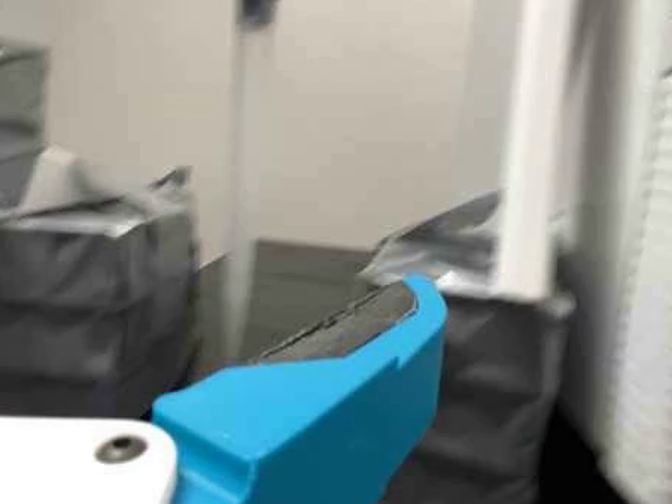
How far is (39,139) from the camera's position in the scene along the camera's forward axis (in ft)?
1.168

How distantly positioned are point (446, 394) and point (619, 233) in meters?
0.098

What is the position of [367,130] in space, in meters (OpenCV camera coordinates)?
(0.038, -0.149, 0.787)

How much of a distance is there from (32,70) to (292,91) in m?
0.483

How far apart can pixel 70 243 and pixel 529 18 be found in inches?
9.35

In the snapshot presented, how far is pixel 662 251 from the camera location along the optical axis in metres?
0.242

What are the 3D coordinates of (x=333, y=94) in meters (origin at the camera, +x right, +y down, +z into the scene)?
(-0.004, -0.195, 0.791)

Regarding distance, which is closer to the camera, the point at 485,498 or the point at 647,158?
the point at 647,158

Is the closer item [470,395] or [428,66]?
[470,395]

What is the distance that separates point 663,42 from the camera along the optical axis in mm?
244

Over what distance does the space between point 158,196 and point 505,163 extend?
9.11 inches

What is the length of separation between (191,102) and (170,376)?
0.527m

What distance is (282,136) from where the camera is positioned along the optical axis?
81.6 cm

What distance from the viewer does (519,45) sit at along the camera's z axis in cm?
25.2

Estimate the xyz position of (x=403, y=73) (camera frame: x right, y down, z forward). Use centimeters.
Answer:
(8.0, -21.3, 76.5)

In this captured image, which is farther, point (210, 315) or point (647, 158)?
point (210, 315)

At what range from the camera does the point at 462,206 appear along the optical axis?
31.6 centimetres

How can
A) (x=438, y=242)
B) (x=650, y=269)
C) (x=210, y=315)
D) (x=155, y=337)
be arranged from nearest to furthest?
(x=650, y=269), (x=438, y=242), (x=155, y=337), (x=210, y=315)

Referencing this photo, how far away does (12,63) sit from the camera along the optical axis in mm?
332

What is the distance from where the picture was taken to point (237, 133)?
283 millimetres

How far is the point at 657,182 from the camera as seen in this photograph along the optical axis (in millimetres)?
245

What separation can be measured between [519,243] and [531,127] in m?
0.045

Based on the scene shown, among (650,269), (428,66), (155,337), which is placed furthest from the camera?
(428,66)
